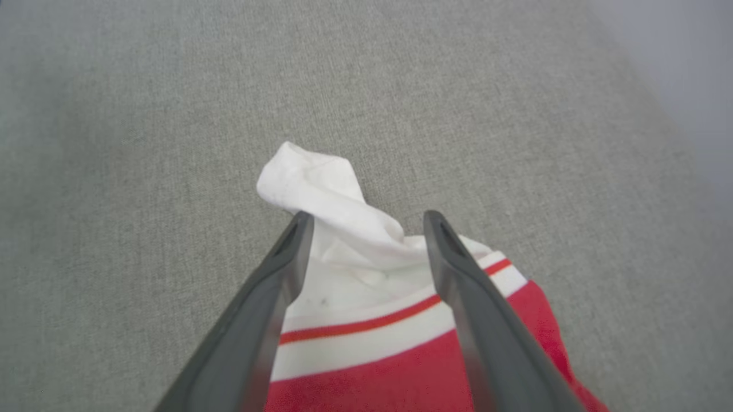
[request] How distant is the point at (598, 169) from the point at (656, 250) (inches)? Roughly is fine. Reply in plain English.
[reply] About 2 inches, straight-line.
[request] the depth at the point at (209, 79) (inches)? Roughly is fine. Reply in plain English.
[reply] Around 7 inches.
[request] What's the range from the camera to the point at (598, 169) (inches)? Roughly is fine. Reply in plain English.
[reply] The point at (598, 169) sits about 6 inches away.
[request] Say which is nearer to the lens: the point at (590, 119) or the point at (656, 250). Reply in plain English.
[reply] Should be the point at (656, 250).
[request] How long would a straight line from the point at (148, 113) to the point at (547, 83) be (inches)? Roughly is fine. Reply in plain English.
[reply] Around 10 inches, point to point.
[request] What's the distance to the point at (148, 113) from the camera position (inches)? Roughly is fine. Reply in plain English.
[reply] I'd estimate 6 inches.
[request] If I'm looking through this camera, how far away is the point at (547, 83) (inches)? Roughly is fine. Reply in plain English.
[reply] Depth: 7 inches.
